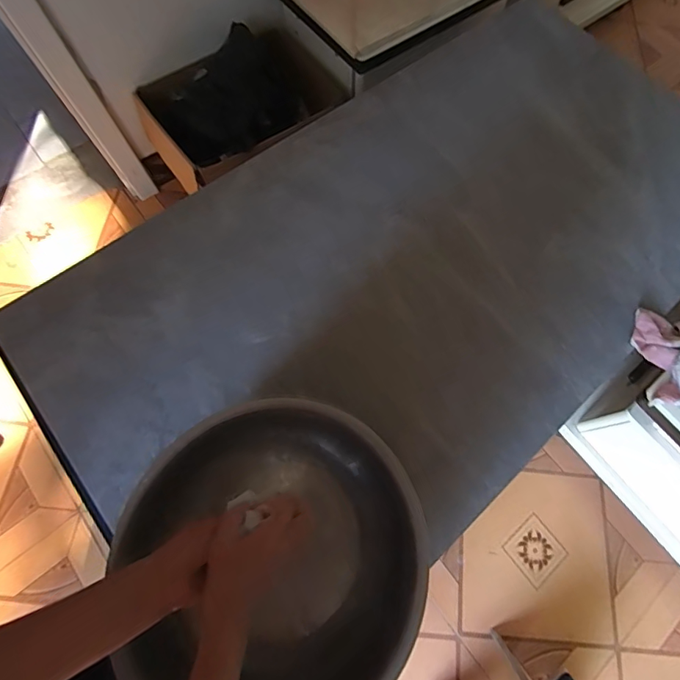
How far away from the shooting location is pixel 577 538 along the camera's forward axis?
105.9cm

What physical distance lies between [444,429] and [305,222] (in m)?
0.462

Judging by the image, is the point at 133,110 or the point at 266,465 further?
the point at 133,110

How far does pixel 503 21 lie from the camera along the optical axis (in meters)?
0.971

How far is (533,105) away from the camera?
87.6cm

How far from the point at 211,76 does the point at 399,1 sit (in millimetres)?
504

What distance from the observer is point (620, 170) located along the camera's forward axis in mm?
844

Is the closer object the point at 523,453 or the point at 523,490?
the point at 523,453

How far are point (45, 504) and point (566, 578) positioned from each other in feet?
4.113

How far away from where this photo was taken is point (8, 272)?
1.367 metres

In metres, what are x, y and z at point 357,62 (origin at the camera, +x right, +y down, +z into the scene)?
(0.044, -0.657, 0.970)

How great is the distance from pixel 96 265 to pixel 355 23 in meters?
0.790

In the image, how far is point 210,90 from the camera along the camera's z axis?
1052 mm

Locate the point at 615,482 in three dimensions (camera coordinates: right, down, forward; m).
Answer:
(0.646, 0.328, 1.000)

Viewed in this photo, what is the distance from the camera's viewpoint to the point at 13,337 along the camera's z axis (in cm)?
78.0

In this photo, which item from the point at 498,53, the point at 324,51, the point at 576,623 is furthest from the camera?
the point at 324,51

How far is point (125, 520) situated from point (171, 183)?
114.2 centimetres

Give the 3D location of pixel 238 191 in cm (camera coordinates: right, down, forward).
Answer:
(-19.7, -29.7, 85.8)

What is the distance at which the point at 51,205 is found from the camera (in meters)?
1.413

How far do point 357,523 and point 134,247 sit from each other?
2.049ft

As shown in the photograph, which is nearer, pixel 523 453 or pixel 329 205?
pixel 523 453

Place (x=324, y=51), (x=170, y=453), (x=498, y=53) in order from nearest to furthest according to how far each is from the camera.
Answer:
(x=170, y=453), (x=498, y=53), (x=324, y=51)

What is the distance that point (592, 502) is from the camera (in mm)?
1075
